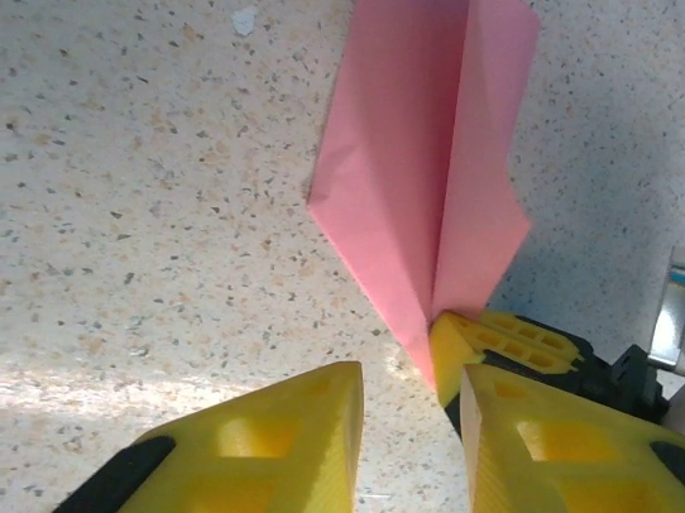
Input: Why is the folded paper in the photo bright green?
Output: The folded paper isn't green; it is pink.
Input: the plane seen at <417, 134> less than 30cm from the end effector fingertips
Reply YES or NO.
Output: YES
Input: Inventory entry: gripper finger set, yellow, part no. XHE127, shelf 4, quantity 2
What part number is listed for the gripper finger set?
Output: The part number listed is XHE127.
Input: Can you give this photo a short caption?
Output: Yellow grippers around a pink paper plane
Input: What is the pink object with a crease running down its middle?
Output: A folded paper plane
